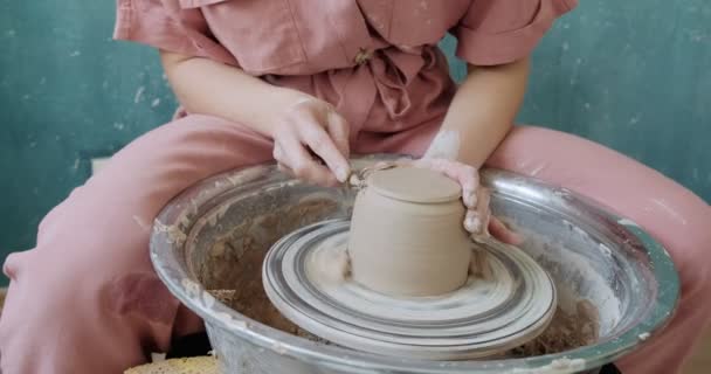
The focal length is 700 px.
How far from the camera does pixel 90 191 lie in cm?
87

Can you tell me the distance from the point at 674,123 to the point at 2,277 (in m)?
1.65

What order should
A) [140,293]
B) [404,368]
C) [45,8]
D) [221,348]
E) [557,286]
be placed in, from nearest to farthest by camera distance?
[404,368] < [221,348] < [140,293] < [557,286] < [45,8]

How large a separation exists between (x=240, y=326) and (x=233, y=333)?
15mm

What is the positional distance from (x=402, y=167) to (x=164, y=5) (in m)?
0.47

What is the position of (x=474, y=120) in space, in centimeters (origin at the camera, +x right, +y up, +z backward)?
(18, 10, -105)

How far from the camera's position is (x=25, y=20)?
147cm

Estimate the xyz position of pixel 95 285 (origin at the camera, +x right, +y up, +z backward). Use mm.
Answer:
(-295, -112, -799)

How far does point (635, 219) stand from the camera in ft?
3.09

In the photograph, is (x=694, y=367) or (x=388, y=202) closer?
(x=388, y=202)

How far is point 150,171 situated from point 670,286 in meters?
0.63

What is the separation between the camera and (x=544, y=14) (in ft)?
3.61

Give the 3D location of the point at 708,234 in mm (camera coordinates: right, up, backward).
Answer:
(457, -61, -912)

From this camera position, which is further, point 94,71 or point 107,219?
point 94,71

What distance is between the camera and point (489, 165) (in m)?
1.07

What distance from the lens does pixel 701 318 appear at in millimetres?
924

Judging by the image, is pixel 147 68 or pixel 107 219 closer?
pixel 107 219

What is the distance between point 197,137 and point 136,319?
267mm

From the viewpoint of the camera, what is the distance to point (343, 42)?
3.28 ft

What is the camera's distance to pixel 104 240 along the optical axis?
2.68 ft

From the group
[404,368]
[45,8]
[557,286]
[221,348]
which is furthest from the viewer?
[45,8]

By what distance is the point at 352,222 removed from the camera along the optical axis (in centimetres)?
82

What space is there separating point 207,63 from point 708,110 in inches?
48.0
